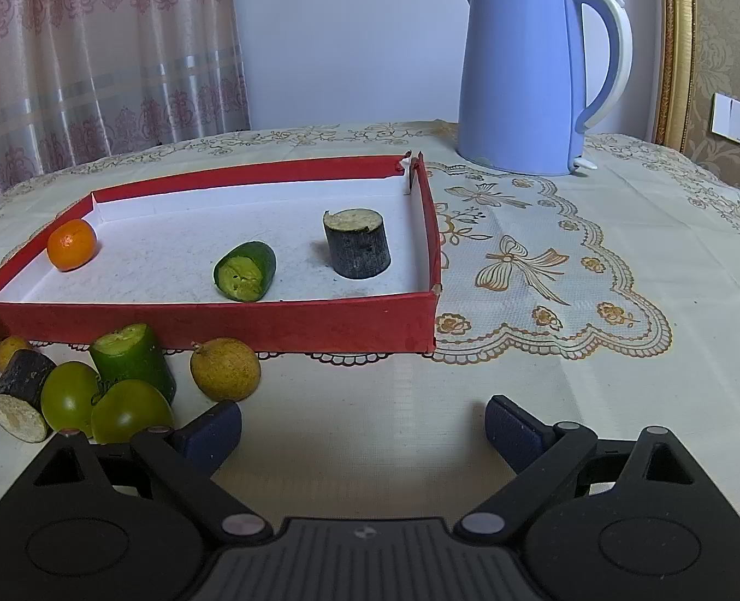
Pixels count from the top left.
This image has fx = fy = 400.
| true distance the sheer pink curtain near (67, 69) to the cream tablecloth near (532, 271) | 1142 millimetres. |
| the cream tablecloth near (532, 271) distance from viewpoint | 241 millimetres. |
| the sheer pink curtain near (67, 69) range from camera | 703 millimetres. |
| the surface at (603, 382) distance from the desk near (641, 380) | 23 millimetres. |
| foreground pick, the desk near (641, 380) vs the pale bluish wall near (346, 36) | The desk. |
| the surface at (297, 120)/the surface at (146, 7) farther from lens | The surface at (297, 120). |
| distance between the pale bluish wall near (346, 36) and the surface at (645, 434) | 1194 millimetres. |
